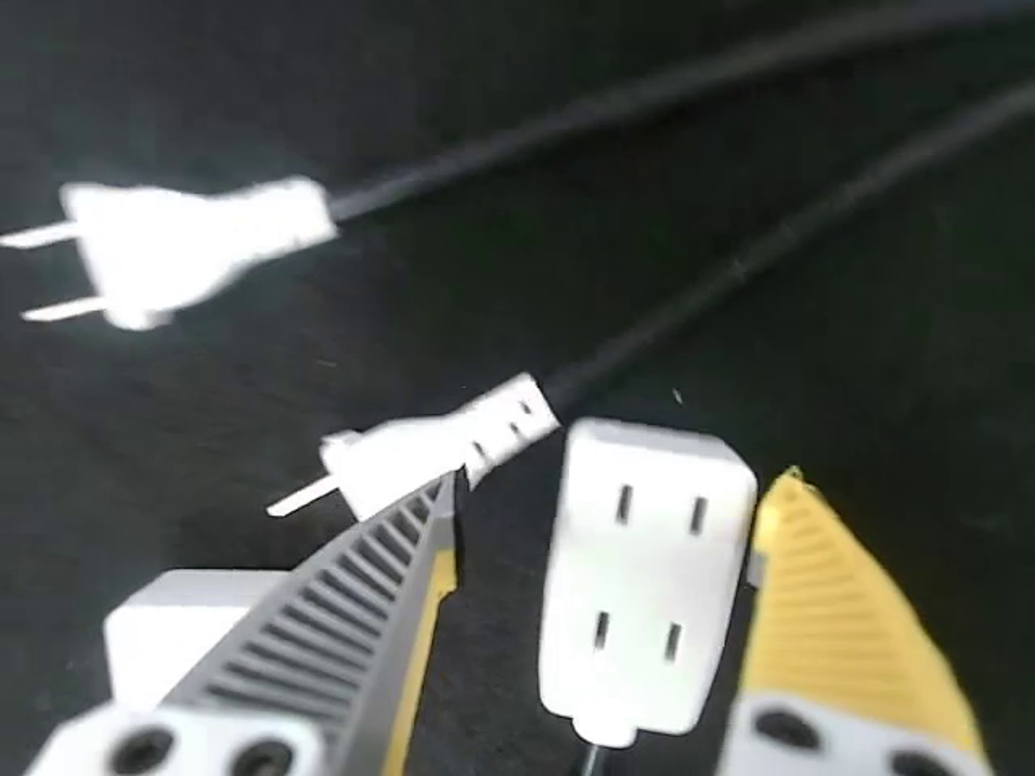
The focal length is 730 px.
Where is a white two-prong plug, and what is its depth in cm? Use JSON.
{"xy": [159, 249], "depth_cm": 13.8}
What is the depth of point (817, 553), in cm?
10.6
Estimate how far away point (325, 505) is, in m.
0.147
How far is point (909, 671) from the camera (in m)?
0.081
